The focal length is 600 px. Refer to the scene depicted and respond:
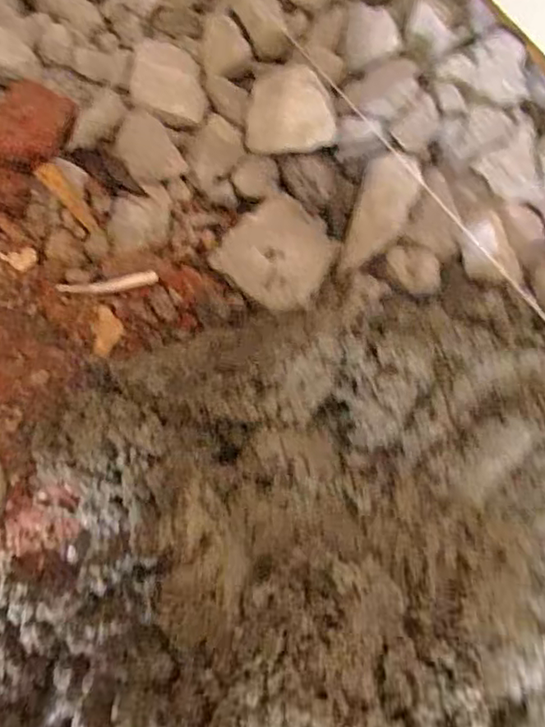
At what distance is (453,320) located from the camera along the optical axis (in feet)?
1.567

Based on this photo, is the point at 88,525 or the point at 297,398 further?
the point at 88,525

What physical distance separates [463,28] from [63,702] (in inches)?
25.14

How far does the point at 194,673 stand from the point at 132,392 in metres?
0.188

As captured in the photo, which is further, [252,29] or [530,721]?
[252,29]

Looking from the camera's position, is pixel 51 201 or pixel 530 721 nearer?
pixel 530 721

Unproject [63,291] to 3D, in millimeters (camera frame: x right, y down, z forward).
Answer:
(-179, -64, 514)

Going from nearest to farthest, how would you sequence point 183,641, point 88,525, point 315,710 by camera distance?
point 315,710 < point 183,641 < point 88,525

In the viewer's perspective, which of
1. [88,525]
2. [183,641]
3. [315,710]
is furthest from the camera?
[88,525]

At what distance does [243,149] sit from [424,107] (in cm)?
16.9

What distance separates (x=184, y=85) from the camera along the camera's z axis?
53.3cm

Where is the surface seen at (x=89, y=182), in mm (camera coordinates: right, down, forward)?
(-170, -169, 538)

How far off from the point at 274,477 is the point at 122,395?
0.430 feet

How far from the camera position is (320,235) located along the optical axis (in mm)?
538

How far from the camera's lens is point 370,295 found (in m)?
0.508

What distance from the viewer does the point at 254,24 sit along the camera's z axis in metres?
0.530

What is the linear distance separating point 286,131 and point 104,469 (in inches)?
12.30

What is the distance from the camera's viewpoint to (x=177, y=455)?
1.482 feet

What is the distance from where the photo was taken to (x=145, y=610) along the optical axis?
47.4cm

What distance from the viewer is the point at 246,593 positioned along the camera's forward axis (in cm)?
43.2

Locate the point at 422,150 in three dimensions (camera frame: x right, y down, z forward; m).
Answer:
(0.137, -0.194, 0.517)

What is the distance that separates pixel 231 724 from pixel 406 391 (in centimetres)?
23.0

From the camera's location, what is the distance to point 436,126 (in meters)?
0.511
